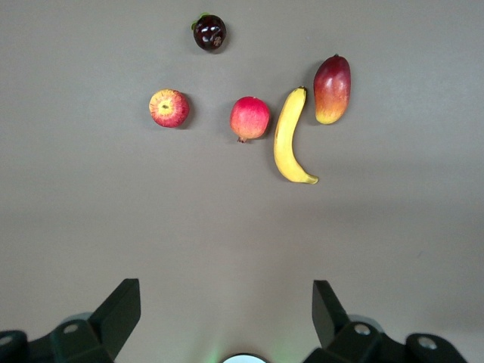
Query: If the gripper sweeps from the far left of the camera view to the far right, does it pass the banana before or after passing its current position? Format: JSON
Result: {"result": "after"}
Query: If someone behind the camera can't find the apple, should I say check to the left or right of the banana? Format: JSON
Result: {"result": "left"}
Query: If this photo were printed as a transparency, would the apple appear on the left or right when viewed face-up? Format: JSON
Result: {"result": "left"}
